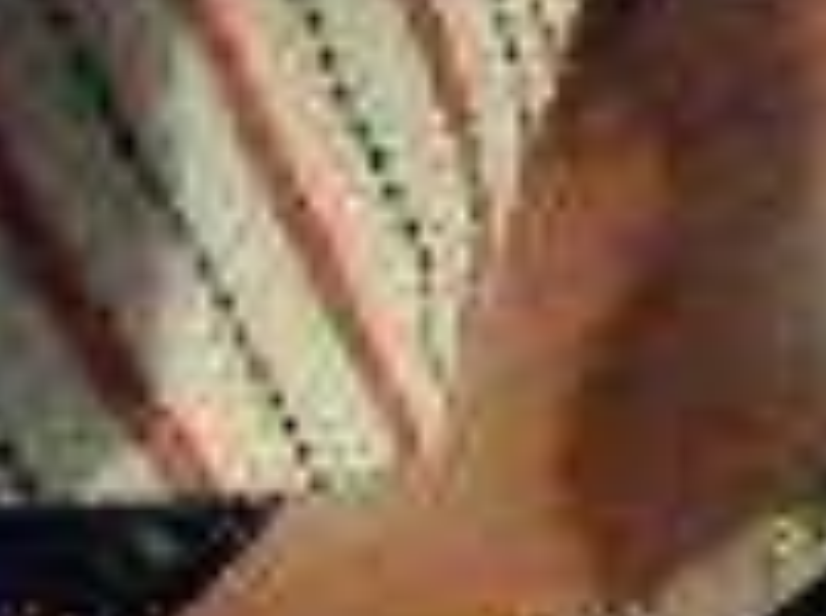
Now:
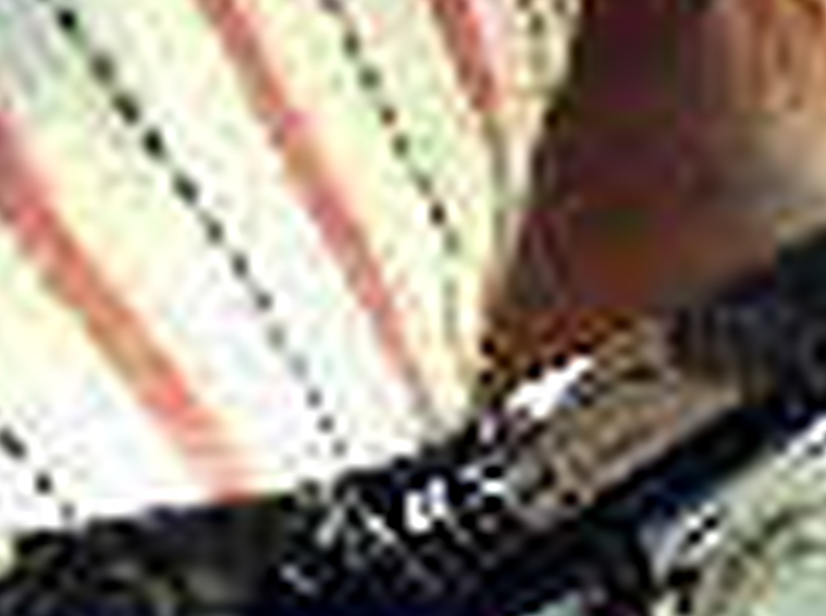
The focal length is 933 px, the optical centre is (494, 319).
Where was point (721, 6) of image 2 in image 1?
[811, 172]
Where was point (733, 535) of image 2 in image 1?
out of view
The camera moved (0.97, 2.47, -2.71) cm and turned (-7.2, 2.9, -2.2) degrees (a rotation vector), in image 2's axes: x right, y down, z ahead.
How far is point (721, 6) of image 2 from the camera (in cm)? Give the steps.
Match in image 1: (811, 172)
Lens distortion: too large to triangulate
Depth ≈ 27.0 cm
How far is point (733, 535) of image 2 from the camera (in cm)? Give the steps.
Match in image 1: out of view, so can't triangulate
Depth ≈ 38.9 cm
